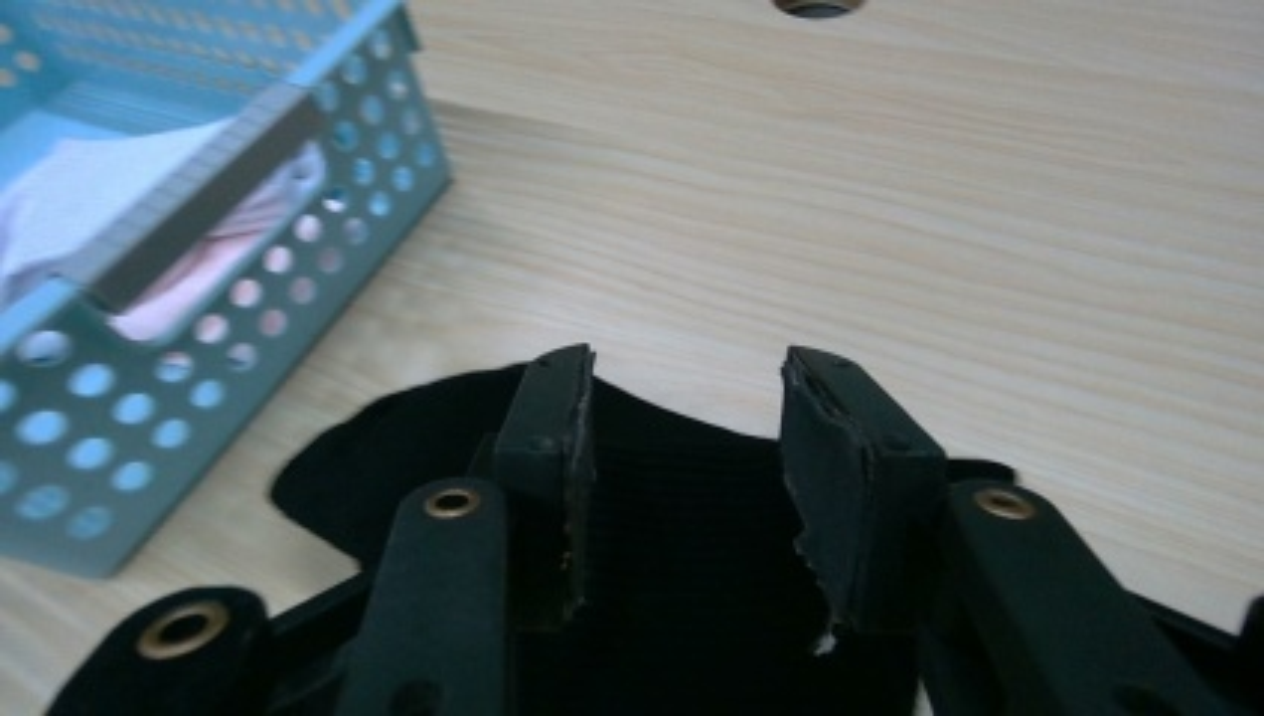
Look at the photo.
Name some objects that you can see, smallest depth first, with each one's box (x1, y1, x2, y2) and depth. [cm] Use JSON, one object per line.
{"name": "blue plastic basket", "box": [0, 0, 447, 576], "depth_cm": 17.6}
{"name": "white cloth", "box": [0, 122, 325, 340], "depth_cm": 25.6}

